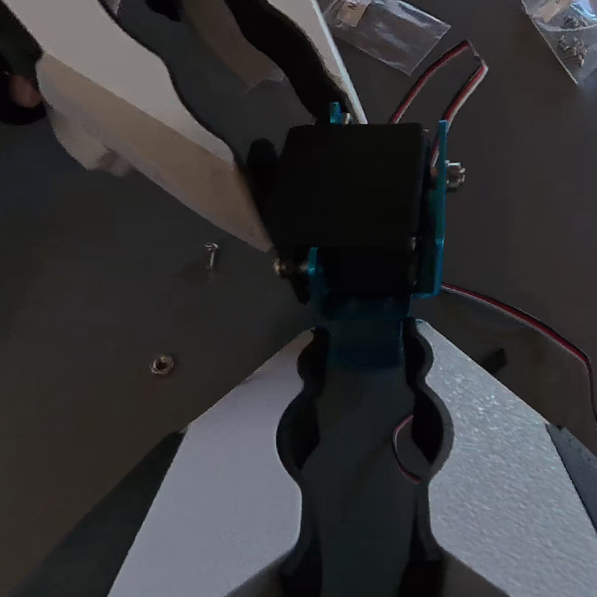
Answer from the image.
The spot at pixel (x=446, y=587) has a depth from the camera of 63 mm.
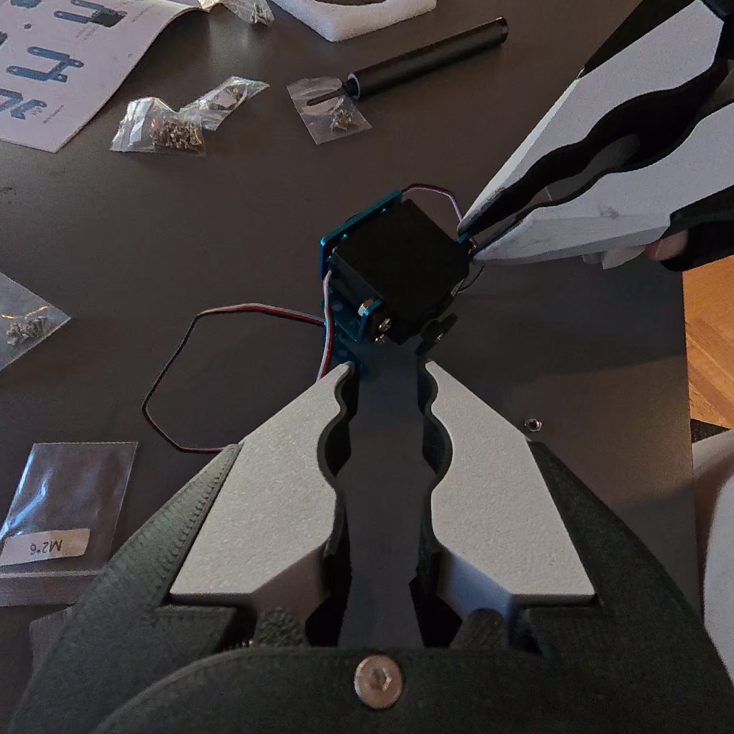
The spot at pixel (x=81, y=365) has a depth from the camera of 197 mm.
